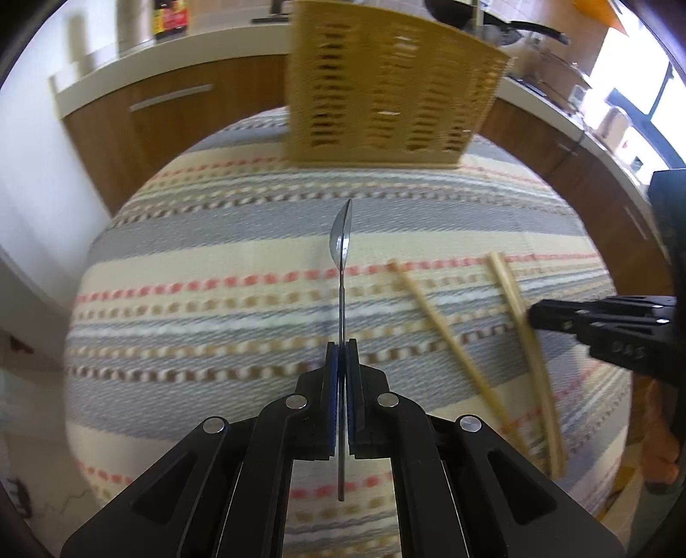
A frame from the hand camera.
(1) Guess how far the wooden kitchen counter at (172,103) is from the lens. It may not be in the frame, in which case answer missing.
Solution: About 26.6 centimetres.
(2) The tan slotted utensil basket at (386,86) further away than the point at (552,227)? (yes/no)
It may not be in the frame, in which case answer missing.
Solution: no
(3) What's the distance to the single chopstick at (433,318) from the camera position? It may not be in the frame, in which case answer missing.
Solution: Maybe 16.0 centimetres.
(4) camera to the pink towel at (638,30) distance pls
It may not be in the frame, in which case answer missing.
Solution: missing
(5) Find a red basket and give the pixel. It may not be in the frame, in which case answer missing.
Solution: missing
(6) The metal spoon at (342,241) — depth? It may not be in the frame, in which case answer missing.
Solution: It's 16.2 centimetres away.
